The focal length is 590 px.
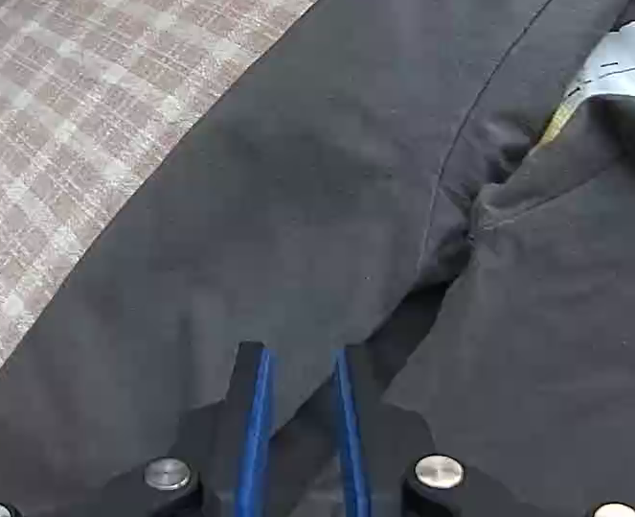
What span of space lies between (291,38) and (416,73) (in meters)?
0.049

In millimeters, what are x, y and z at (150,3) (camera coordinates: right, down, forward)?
(-81, -123, 261)

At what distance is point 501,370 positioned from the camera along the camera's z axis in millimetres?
156

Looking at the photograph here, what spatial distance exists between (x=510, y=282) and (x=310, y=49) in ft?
0.361

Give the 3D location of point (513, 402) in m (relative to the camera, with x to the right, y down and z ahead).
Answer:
(0.053, 0.040, 0.152)

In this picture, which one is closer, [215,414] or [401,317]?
[215,414]

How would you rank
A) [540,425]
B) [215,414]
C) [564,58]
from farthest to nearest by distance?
[564,58], [540,425], [215,414]

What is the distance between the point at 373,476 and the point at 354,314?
0.092m

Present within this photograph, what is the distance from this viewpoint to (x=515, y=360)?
0.157m

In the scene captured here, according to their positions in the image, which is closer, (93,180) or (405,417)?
(405,417)

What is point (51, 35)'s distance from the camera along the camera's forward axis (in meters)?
0.272

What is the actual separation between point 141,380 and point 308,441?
0.053 meters

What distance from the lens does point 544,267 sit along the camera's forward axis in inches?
6.48

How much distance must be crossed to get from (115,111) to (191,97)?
0.119 feet

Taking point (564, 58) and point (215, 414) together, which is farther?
point (564, 58)

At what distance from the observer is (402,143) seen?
18.7 cm

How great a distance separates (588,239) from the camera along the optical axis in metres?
0.165

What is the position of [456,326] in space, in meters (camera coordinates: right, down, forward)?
(0.039, 0.020, 0.164)

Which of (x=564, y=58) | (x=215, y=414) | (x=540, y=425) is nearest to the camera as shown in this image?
(x=215, y=414)

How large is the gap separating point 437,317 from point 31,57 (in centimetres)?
24.1

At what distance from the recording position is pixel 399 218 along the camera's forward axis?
17.9 cm

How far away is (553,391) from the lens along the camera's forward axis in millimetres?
151

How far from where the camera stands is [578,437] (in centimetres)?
14.3
